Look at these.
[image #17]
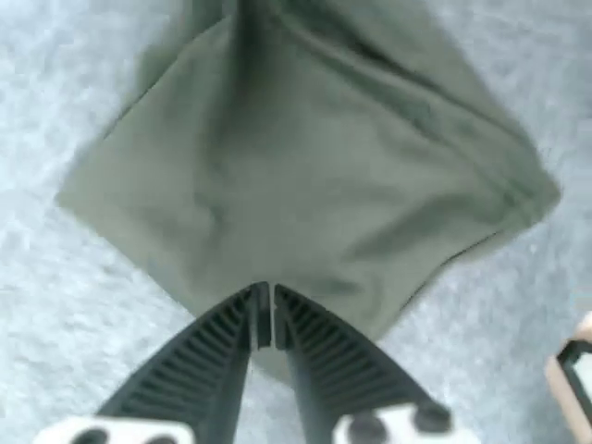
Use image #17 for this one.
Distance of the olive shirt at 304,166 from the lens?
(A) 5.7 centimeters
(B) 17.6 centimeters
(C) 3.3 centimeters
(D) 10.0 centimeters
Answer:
B
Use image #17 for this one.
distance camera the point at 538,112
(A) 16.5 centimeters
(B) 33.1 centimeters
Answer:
A
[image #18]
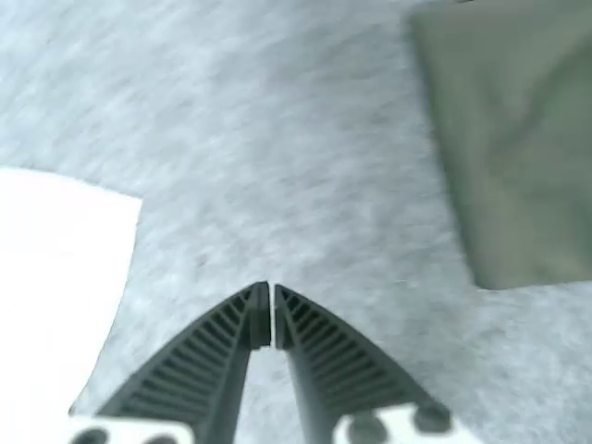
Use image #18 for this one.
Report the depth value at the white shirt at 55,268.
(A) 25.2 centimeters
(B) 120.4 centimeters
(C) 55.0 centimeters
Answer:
A
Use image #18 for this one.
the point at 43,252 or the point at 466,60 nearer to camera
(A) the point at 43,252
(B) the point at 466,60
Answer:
B
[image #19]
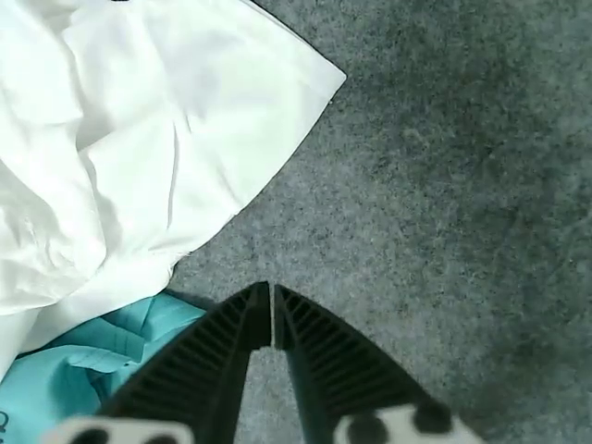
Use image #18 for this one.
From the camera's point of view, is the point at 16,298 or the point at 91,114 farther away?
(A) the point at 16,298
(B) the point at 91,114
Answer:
A
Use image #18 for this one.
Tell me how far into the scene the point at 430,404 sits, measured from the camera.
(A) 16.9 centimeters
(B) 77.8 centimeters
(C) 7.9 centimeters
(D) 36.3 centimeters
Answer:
C
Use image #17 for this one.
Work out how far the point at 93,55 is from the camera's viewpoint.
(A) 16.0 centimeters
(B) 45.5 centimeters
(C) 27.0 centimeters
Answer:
A
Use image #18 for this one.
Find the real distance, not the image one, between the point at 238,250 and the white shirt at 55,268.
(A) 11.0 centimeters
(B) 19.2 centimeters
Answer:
A
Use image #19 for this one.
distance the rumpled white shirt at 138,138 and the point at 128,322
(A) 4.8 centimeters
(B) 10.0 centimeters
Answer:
B
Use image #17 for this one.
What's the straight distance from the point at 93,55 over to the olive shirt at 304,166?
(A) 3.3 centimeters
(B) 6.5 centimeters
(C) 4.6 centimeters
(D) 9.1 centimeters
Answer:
D
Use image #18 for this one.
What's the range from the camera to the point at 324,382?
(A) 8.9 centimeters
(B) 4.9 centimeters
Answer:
A
